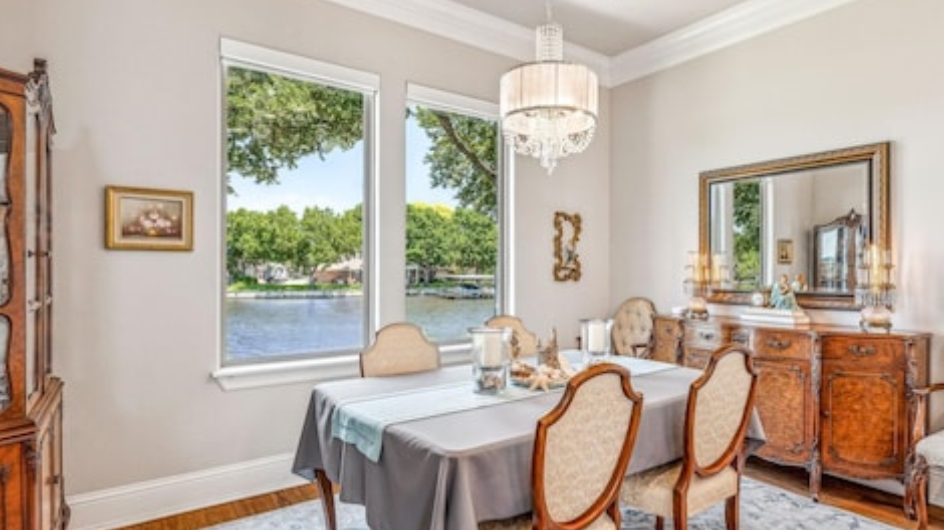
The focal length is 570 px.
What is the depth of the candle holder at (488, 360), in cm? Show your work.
Endpoints: (489, 326), (488, 393)
Physical size ≈ 28.3 cm
Size in the image = √((489 - 488)² + (393 - 326)²) = 67 px
Distance = focal length × physical size / size in the image = 570 × 28.3 / 67 = 240.8 cm
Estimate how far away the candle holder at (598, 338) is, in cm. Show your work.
Endpoints: (596, 318), (596, 362)
Physical size ≈ 22.1 cm
Size in the image = 362 - 318 = 44 px
Distance = focal length × physical size / size in the image = 570 × 22.1 / 44 = 286.3 cm
